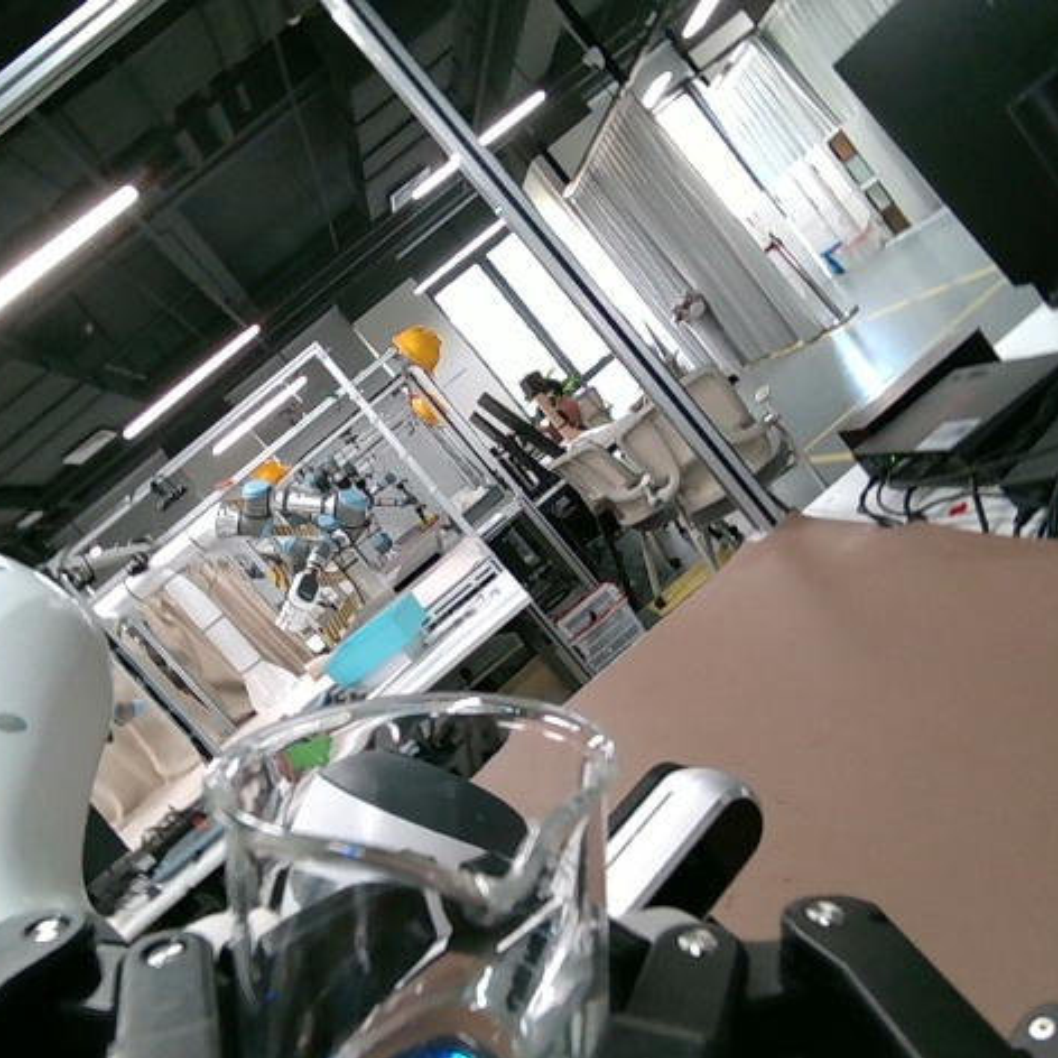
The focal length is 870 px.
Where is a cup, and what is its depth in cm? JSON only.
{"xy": [377, 908], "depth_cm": 9.3}
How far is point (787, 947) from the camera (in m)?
0.102
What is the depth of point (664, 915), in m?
0.129
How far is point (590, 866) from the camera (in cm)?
10.8
